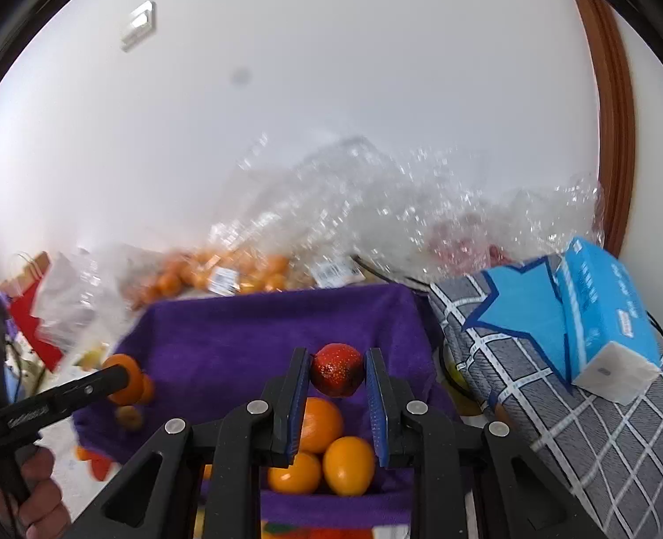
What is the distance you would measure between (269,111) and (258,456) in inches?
15.89

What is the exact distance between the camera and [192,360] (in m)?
0.26

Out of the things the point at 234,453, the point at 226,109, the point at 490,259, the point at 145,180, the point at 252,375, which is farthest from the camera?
the point at 145,180

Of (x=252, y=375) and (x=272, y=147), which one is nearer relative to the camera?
(x=252, y=375)

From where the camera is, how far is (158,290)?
0.38 metres

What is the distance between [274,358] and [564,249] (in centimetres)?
37.9

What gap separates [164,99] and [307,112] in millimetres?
260

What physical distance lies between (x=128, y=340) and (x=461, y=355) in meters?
0.36

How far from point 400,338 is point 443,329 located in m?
0.04

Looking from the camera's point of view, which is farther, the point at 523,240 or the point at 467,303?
the point at 523,240

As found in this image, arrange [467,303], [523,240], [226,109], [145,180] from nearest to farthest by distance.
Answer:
[467,303], [523,240], [226,109], [145,180]

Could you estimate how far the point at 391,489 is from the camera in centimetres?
12.6

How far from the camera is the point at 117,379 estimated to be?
140 millimetres

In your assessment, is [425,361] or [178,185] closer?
[425,361]

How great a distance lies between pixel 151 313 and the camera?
30.2cm

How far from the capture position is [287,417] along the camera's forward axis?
2.80 inches

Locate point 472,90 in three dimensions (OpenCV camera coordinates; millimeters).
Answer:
(195, -257, 285)

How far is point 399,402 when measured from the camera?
0.258 feet

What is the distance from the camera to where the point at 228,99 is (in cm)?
33.3

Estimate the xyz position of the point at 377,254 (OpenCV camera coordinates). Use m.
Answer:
(0.054, -0.018, 0.320)

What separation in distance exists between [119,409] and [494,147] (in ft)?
1.83

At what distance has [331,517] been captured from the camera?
0.11 m

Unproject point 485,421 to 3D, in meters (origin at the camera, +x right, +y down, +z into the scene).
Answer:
(0.119, 0.115, 0.161)
